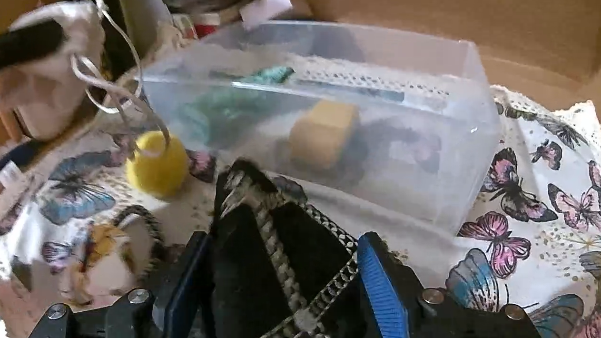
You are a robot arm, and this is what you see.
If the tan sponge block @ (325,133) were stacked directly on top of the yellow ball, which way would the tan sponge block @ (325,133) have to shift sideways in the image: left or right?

left

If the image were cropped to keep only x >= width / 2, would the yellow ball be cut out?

yes

